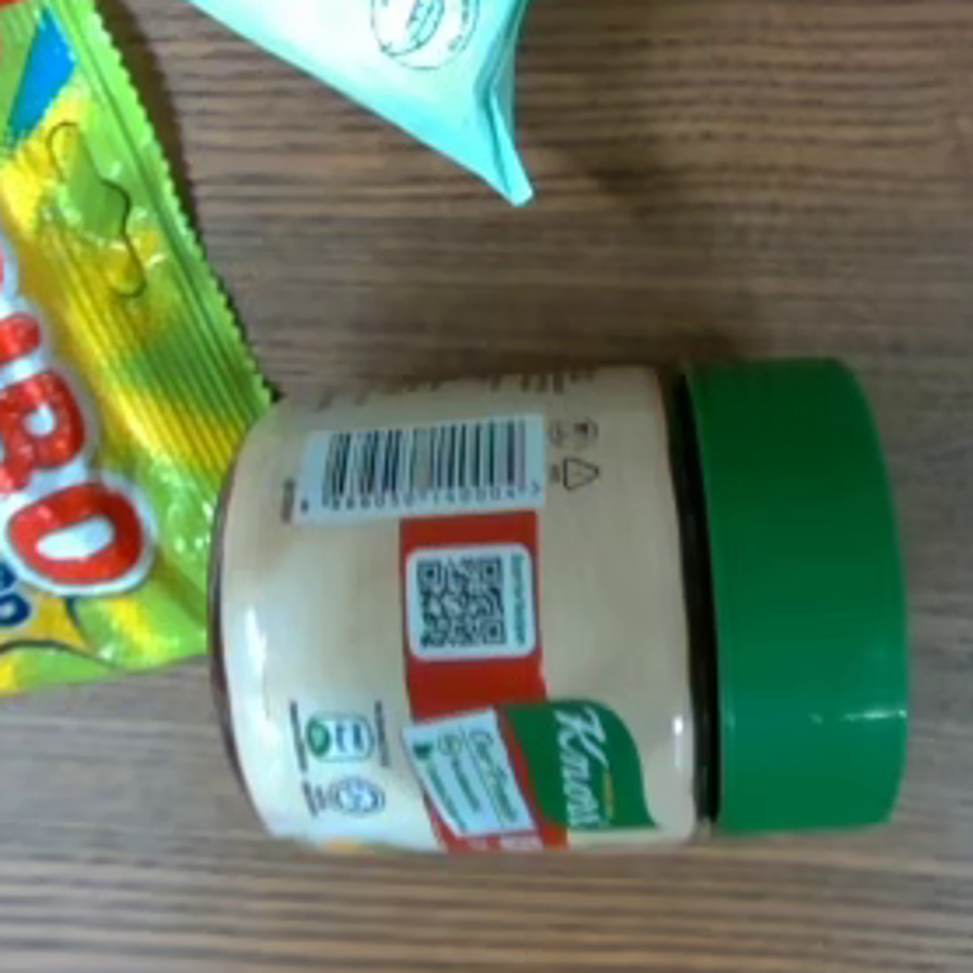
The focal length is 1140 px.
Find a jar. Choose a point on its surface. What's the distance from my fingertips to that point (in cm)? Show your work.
Where the fingertips would meet: pixel (473, 857), depth ≈ 9.5 cm
Jar: pixel (561, 596), depth ≈ 13.4 cm
Ahead = object depth - fingertip depth = 13.4 - 9.5 = 3.9 cm
Right of the fingertips ≈ 1.0 cm
Down from the fingertips ≈ -1.6 cm
Straight-line distance = √(ahead² + right² + down²) = √(3.9² + 1.0² + (-1.6)²) = 4.3 cm
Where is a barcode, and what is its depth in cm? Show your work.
Location: (442, 467)
Edges: (300, 477), (544, 461)
Size in pixels = √((544 - 300)² + (477 - 461)²) = 245 px
Actual size ≈ 3.1 cm
Depth = focal length · actual size / size in pixels = 1140 · 3.1 / 245 = 14.4 cm
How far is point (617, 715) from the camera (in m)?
0.135
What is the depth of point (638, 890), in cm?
21.9
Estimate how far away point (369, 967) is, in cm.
23.0
